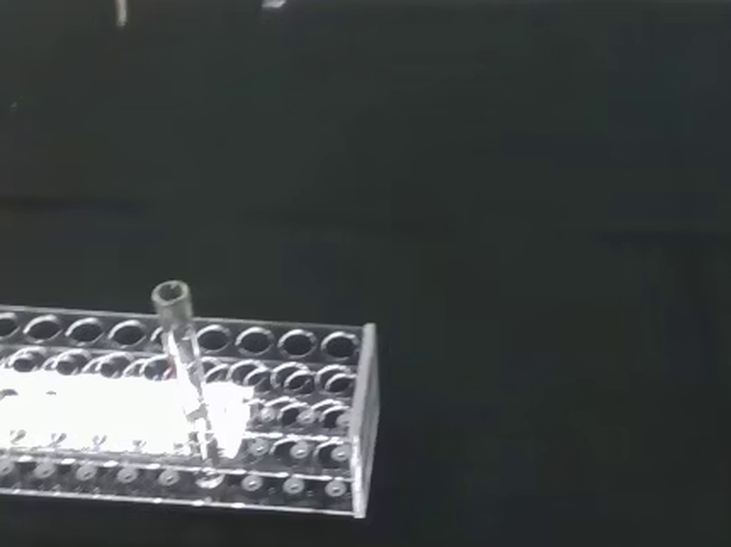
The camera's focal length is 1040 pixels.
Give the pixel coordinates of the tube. column 175, row 349
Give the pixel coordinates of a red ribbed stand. Not found
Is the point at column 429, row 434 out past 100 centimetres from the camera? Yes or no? No
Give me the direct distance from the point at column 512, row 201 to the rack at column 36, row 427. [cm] 37.2
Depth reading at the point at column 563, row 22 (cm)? 94.4
